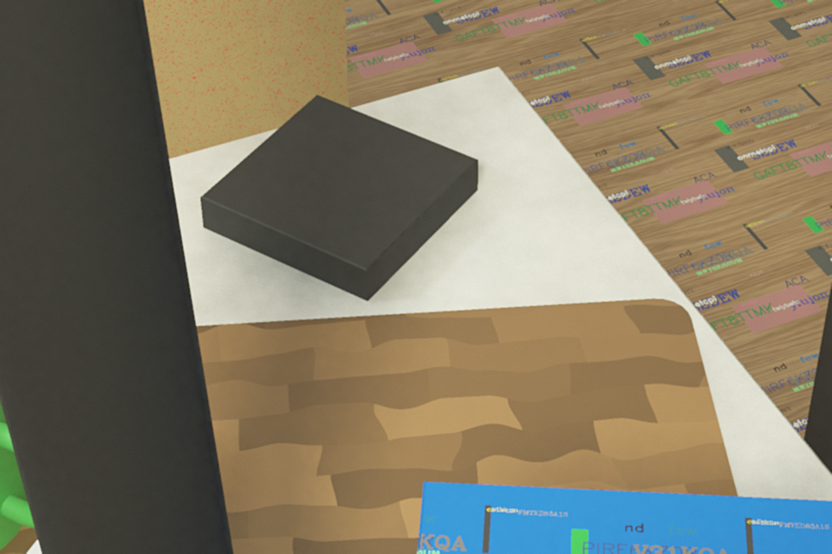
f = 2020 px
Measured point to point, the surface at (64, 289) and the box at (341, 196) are 19.0in apart.
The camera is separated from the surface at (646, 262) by 39.5in.
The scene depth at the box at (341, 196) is 39.7in.
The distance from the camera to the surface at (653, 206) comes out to 95.1in.
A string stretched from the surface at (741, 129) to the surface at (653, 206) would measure 7.6in.
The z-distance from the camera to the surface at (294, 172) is 40.3in.
